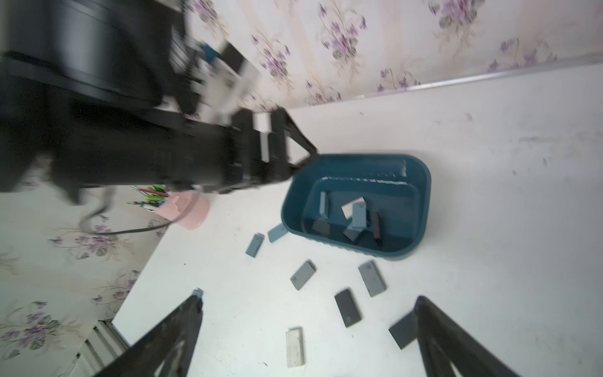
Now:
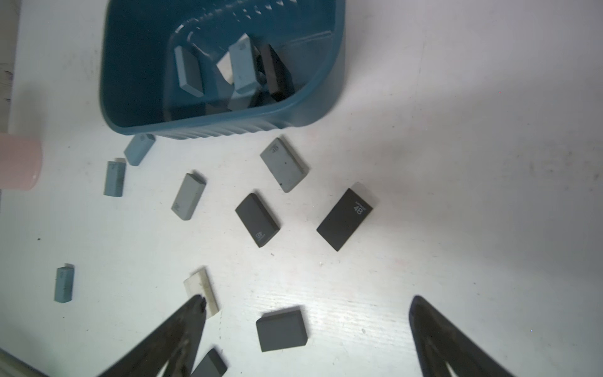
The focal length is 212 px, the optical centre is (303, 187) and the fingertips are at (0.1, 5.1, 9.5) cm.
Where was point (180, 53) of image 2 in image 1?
[324, 196]
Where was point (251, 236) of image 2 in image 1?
[342, 317]
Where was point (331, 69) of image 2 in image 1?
[415, 247]
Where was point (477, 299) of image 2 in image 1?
out of view
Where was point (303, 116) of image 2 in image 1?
[391, 258]
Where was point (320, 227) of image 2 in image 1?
[391, 329]
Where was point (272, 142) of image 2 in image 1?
[367, 262]
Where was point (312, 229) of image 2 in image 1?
[384, 327]
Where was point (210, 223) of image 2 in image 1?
[313, 298]
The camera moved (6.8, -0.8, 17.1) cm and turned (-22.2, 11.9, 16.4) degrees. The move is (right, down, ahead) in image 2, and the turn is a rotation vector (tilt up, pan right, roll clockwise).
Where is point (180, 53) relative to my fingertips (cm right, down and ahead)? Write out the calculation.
Match in image 1: (324, 196)
Lens distortion: small
Without the rotation = (324, 196) rotated by (22.2, -11.9, -16.4) degrees = (269, 111)
Shift in x = 269 - 180 = 89 px
Pixels from centre = 269 - 303 = -34 px
Depth = (focal length * move right - pixels from centre * move ahead) / shift = (212 * 6.8 - (-34) * 17.1) / 89 = (1441.6 - (-581.4)) / 89 = 2023 / 89 = 22.7 cm
Right of the camera ≈ -13.2 cm
Down from the camera ≈ -13.4 cm
Offset = (right, down, depth) - fingertips = (-13.2, -13.4, 22.7) - (0.1, 5.1, 9.5) = (-13.3, -18.5, 13.2) cm
Between the fingers? no
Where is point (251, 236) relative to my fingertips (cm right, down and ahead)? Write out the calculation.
Match in image 1: (342, 317)
Lens distortion: small
Without the rotation = (342, 317) rotated by (22.2, -11.9, -16.4) degrees = (314, 213)
Shift in x = 314 - 251 = 63 px
Pixels from centre = 314 - 303 = 11 px
Depth = (focal length * move right - pixels from centre * move ahead) / shift = (212 * 6.8 - 11 * 17.1) / 63 = (1441.6 - 188.1) / 63 = 1253.5 / 63 = 19.9 cm
Right of the camera ≈ -4.9 cm
Down from the camera ≈ 4.3 cm
Offset = (right, down, depth) - fingertips = (-4.9, 4.3, 19.9) - (0.1, 5.1, 9.5) = (-5.0, -0.8, 10.4) cm
Between the fingers? no
